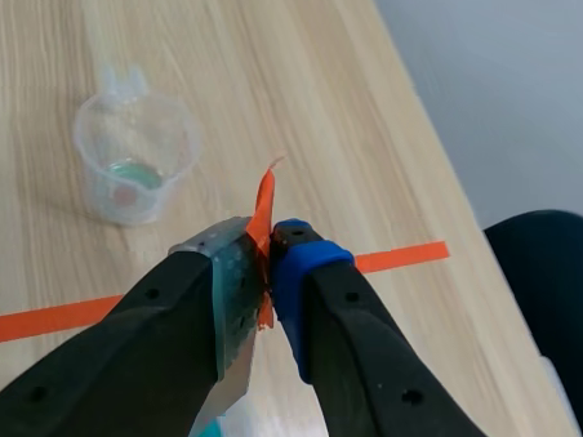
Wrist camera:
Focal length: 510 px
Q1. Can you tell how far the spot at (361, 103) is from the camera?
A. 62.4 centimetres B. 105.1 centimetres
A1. A

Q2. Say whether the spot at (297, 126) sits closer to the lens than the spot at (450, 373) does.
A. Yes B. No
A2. B

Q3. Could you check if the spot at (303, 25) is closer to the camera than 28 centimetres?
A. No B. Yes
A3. A

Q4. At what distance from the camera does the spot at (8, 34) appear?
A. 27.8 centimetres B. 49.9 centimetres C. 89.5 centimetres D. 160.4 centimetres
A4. B

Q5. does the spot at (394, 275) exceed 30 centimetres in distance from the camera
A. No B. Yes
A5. B

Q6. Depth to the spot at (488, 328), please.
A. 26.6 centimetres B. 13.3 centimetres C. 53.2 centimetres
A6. C

